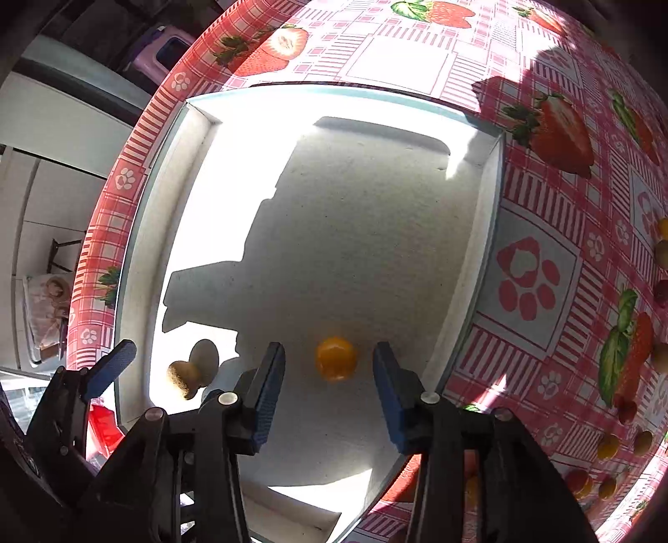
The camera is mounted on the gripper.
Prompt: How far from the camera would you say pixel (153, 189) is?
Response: about 14.6 centimeters

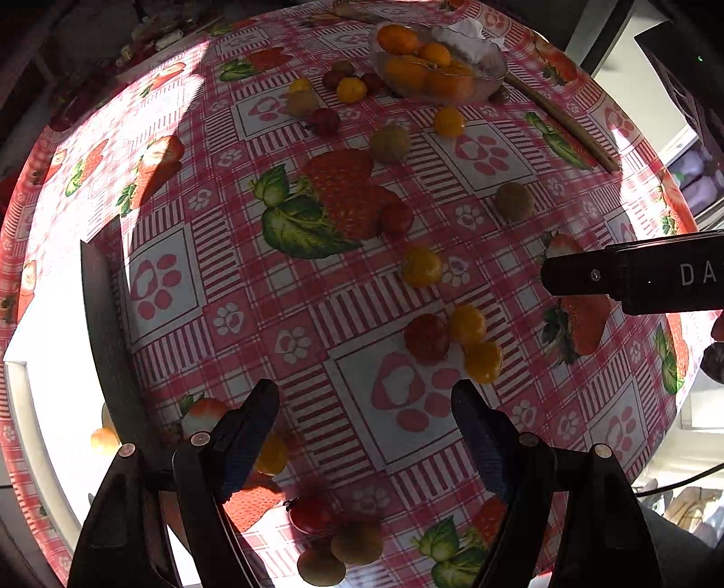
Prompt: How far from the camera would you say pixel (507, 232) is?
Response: about 16.1 centimeters

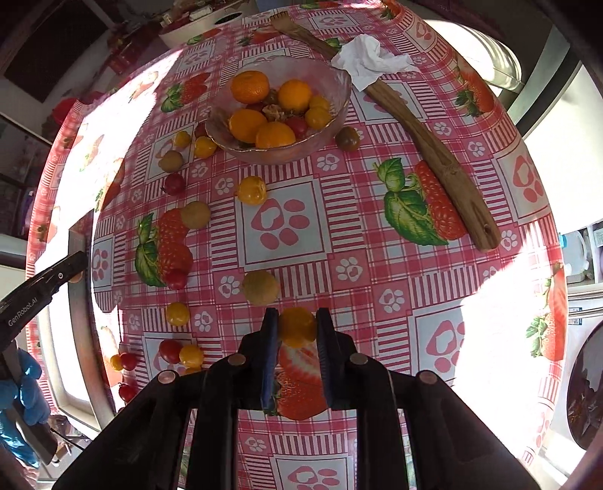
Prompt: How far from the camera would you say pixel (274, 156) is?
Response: about 15.8 centimeters

